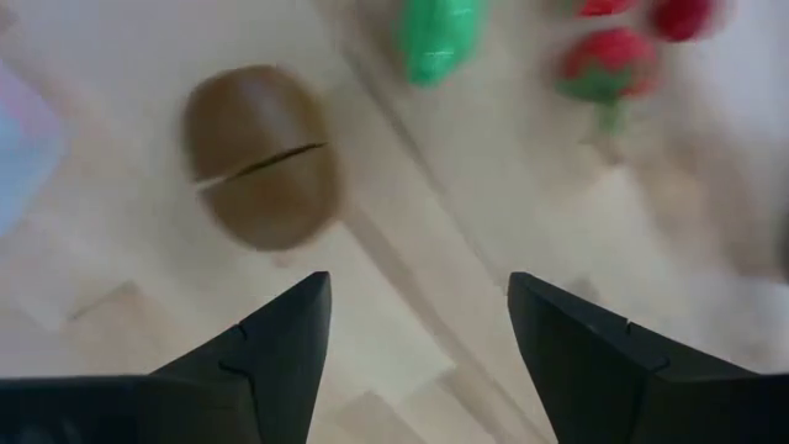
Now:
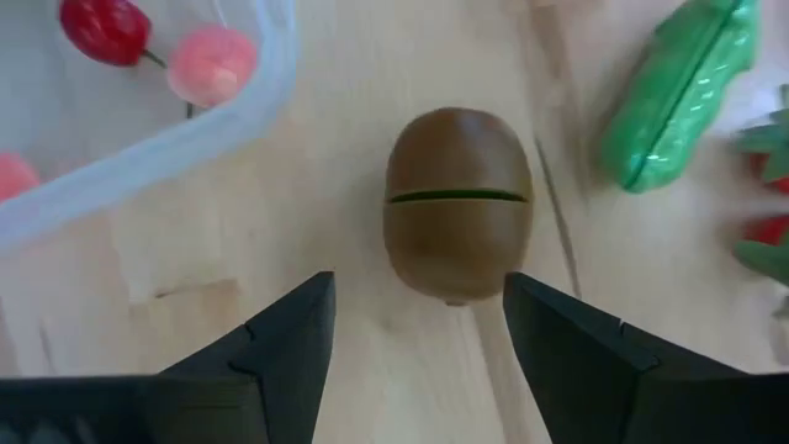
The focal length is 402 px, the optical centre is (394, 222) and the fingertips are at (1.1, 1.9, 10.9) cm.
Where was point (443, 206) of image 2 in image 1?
[255, 181]
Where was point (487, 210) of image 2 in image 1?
[290, 170]
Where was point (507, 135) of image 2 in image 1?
[290, 85]
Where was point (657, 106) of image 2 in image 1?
[428, 10]
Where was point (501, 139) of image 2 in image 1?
[285, 93]
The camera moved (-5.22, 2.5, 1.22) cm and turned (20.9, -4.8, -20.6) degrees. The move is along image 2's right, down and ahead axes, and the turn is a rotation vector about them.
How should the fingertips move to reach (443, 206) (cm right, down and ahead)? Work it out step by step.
In image 1: (255, 181)
Lens distortion: small
With the camera's turn undone = (255, 181) rotated by (-20.9, 4.8, 20.6) degrees = (287, 286)
Disparity in x = 287 - 443 = -156 px
Pixels from centre = 287 - 394 = -107 px
Depth = (focal length * move right - pixels from centre * move ahead) / disparity = (402 * (-5.22) - (-107) * 1.22) / (-156) = (-2098.44 - (-130.54)) / (-156) = -1967.9 / (-156) = 12.6 cm
Right of the camera = (x - centre x) * depth / focal length = (443 - 394) * 12.6 / 402 = 1.5 cm
Down from the camera = (y - centre y) * depth / focal length = (206 - 222) * 12.6 / 402 = -0.5 cm
From the fingertips = (right, down, depth) - fingertips = (1.5, -0.5, 12.6) - (1.1, 1.9, 10.9) = (0.4, -2.4, 1.7) cm
Is that point where the fingertips would close? no
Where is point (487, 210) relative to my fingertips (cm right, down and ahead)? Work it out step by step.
In image 1: (290, 170)
Lens distortion: small
With the camera's turn undone = (290, 170) rotated by (-20.9, 4.8, 20.6) degrees = (323, 288)
Disparity in x = 323 - 487 = -164 px
Pixels from centre = 323 - 394 = -71 px
Depth = (focal length * move right - pixels from centre * move ahead) / disparity = (402 * (-5.22) - (-71) * 1.22) / (-164) = (-2098.44 - (-86.62)) / (-164) = -2011.82 / (-164) = 12.3 cm
Right of the camera = (x - centre x) * depth / focal length = (487 - 394) * 12.3 / 402 = 2.8 cm
Down from the camera = (y - centre y) * depth / focal length = (210 - 222) * 12.3 / 402 = -0.4 cm
From the fingertips = (right, down, depth) - fingertips = (2.8, -0.4, 12.3) - (1.1, 1.9, 10.9) = (1.7, -2.3, 1.4) cm
Is that point where the fingertips would close? no
